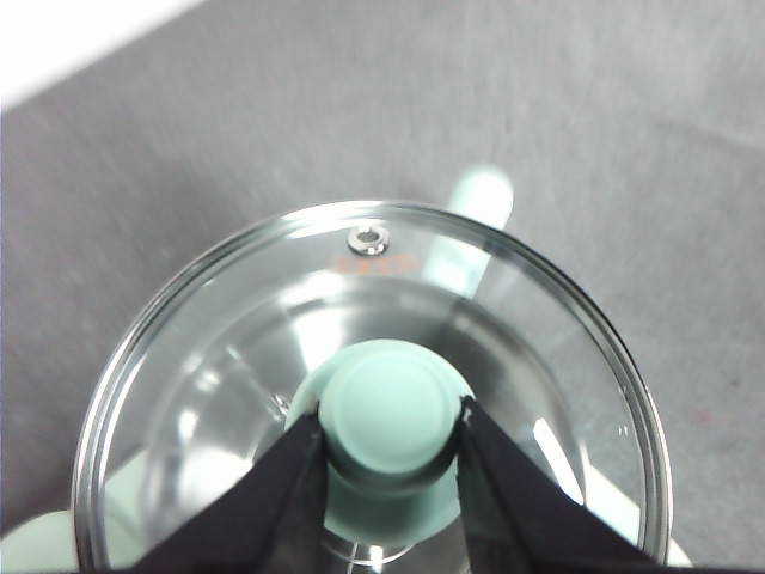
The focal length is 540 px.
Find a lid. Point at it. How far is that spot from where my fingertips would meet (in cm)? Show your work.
Where the fingertips would meet: at (395, 418), depth ≈ 12.3 cm
Lid: at (256, 323), depth ≈ 17.9 cm
Ahead = object depth − fingertip depth = 17.9 − 12.3 = 5.6 cm
Right of the fingertips ≈ -4.5 cm
Down from the fingertips ≈ -1.8 cm
Distance = √(ahead² + right² + down²) = √(5.6² + (-4.5)² + (-1.8)²) = 7.4 cm
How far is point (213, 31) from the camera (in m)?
0.479
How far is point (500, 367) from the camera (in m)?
0.181
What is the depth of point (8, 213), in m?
0.389
